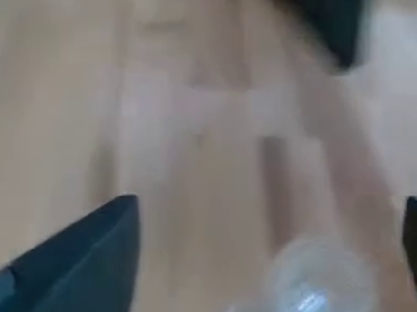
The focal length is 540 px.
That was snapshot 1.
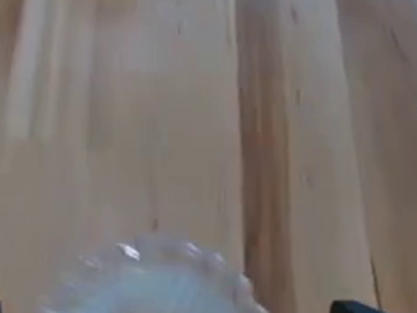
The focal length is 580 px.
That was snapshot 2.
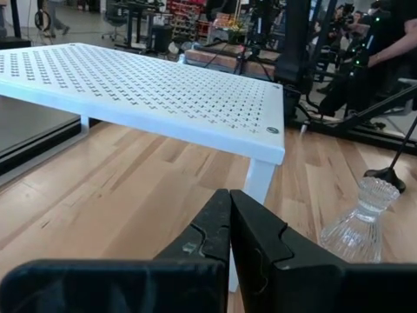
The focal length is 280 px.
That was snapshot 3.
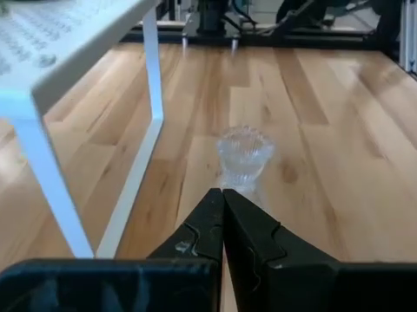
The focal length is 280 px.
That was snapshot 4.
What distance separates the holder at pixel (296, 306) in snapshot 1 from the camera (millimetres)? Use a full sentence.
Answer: Along the camera's viewing axis, the holder at pixel (296, 306) in snapshot 1 is 281 mm out.
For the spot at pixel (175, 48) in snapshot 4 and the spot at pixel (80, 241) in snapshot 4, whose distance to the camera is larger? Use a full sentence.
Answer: Between the spot at pixel (175, 48) in snapshot 4 and the spot at pixel (80, 241) in snapshot 4, the object deeper in the scene is the spot at pixel (175, 48) in snapshot 4.
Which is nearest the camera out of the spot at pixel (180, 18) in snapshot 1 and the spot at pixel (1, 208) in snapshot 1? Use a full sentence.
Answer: The spot at pixel (180, 18) in snapshot 1 and the spot at pixel (1, 208) in snapshot 1 differ in depth, and the closer of them is the spot at pixel (1, 208) in snapshot 1.
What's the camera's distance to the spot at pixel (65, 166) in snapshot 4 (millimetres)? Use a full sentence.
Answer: The estimated depth of the spot at pixel (65, 166) in snapshot 4 from the camera is 298 mm.
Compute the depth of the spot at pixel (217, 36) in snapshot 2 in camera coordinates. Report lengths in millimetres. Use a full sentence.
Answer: By my estimate, the spot at pixel (217, 36) in snapshot 2 is 247 mm from the camera.
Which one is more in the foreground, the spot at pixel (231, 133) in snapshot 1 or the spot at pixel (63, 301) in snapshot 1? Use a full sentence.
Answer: Of the spot at pixel (231, 133) in snapshot 1 and the spot at pixel (63, 301) in snapshot 1, nearest the camera position is the spot at pixel (63, 301) in snapshot 1.
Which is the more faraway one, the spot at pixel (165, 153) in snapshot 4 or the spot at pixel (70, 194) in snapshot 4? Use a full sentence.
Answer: Between the spot at pixel (70, 194) in snapshot 4 and the spot at pixel (165, 153) in snapshot 4, the one that lies farther from the camera is the spot at pixel (165, 153) in snapshot 4.
